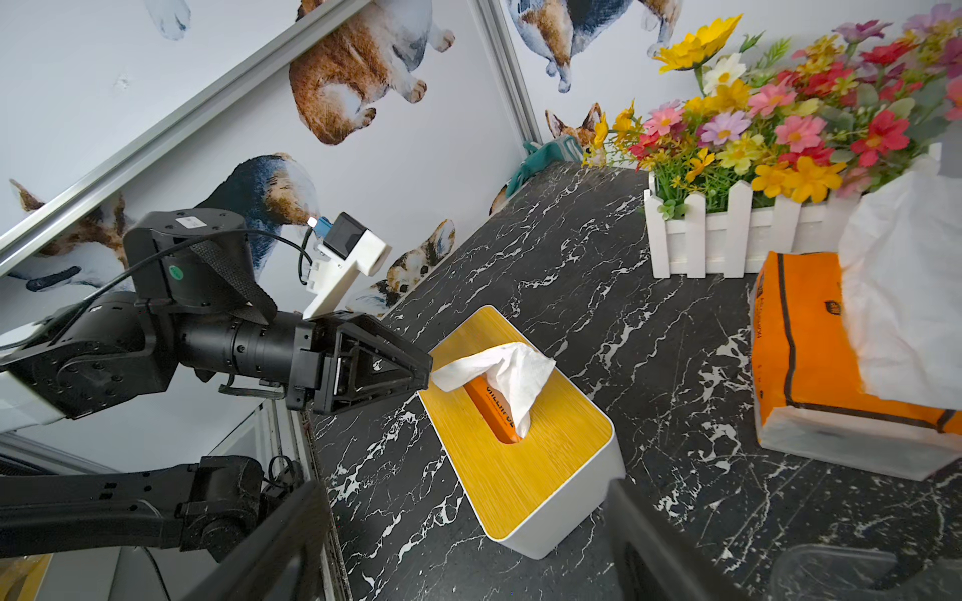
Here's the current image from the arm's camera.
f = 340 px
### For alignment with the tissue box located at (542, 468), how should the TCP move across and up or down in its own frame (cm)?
Shift 5.9 cm to the right and 14.2 cm down.

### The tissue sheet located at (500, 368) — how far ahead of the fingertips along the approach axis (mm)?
The tissue sheet located at (500, 368): 178 mm.

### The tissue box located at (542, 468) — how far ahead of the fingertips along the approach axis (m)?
Estimated 0.125 m.

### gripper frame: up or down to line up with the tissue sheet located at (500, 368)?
Shift down.

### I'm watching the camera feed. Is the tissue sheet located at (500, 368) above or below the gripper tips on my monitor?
In the image, the tissue sheet located at (500, 368) is above the gripper tips.

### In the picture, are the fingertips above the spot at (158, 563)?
Yes.

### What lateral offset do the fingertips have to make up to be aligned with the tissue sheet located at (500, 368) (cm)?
Approximately 2.7 cm to the right.

